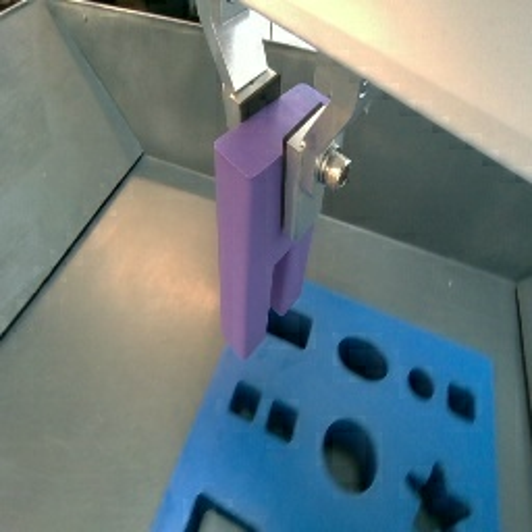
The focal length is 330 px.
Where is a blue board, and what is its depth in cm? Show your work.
Location: (379, 420)
Edge pixels: (202, 407), (493, 407)
Span in pixels = 493 − 202 = 291 px
Actual span ≈ 24.5 cm
Distance from the camera = focal length × actual span / span in pixels = 330 × 24.5 / 291 = 27.8 cm
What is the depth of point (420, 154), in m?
0.38
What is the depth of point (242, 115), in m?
0.12
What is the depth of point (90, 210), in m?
0.44
